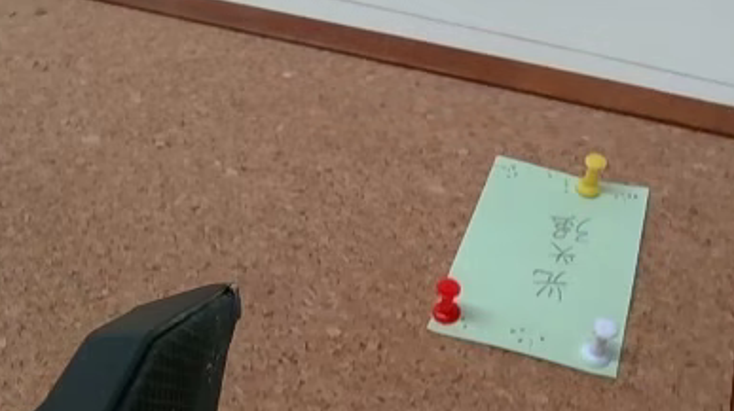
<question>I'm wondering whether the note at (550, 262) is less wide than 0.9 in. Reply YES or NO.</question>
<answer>NO.</answer>
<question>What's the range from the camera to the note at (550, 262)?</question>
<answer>About 0.216 m.</answer>
